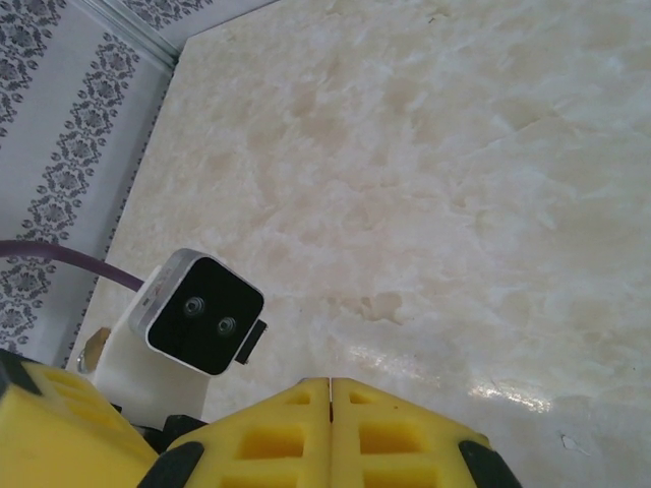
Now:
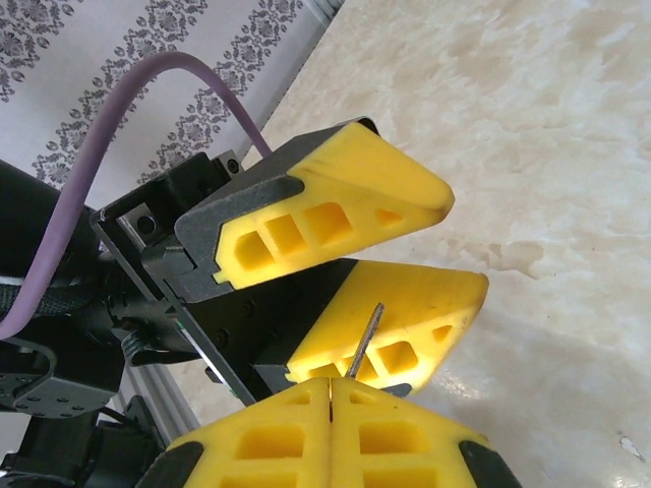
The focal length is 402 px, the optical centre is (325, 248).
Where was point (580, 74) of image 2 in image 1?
[398, 137]
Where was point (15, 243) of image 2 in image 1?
moved
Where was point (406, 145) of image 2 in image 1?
[273, 208]
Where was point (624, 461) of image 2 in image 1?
hidden
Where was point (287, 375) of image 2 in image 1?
out of view
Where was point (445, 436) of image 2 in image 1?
on the gripper
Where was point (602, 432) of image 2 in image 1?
hidden
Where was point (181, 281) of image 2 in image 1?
moved
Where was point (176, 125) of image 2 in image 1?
[29, 211]
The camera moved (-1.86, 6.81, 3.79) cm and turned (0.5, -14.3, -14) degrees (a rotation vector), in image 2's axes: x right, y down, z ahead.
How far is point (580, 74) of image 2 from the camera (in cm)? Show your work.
Match in image 1: (398, 137)
Lens distortion: small
With the camera's turn undone = (398, 137) rotated by (-0.5, 14.3, 14) degrees = (535, 167)
Disparity in y = 167 - 74 = 93 px
Pixels from centre = 167 - 248 = -81 px
Depth = (focal length · move down - pixels from centre · move ahead) / disparity = (402 · 6.81 - (-81) · 3.79) / 93 = (2737.62 - (-306.99)) / 93 = 3044.61 / 93 = 32.7 cm
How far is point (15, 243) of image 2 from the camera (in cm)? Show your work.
Match in image 1: it moved, so can't triangulate
Estimated depth ≈ 15.1 cm
